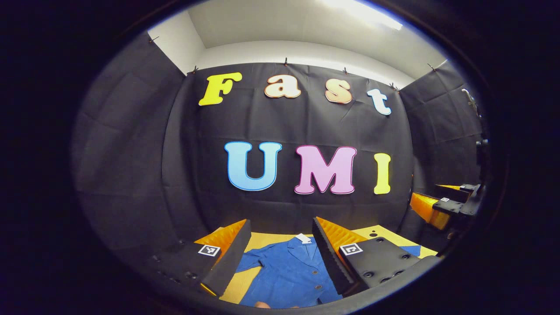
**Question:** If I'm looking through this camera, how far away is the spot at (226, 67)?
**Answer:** 0.899m.

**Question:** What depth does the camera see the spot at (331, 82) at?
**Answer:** 0.870m.

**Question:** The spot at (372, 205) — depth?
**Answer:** 0.731m.

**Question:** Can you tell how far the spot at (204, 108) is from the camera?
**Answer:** 0.831m.

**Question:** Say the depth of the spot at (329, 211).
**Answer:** 0.776m.

